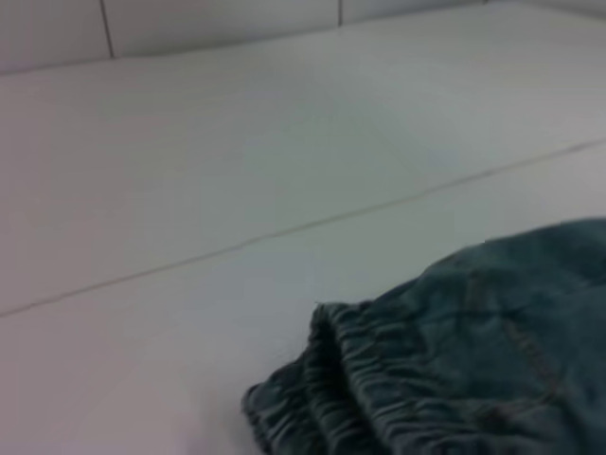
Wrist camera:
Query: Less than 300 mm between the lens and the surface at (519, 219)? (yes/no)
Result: no
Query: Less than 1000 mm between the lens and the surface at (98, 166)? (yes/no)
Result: yes
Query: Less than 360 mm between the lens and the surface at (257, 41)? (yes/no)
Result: no
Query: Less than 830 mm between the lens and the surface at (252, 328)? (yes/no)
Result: yes
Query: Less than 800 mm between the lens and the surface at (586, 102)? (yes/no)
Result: yes
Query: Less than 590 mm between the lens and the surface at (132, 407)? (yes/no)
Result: yes
